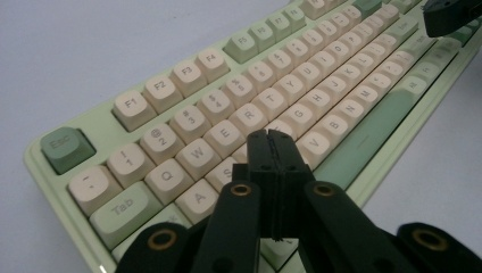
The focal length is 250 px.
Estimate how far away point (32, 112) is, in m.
0.174
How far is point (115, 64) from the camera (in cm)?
20.5
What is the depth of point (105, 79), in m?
0.195
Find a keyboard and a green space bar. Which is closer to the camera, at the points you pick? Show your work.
Keyboard: at (333, 74), depth ≈ 17.2 cm
Green space bar: at (339, 170), depth ≈ 13.2 cm
Depths: 13.2 < 17.2
Closer to the camera: green space bar
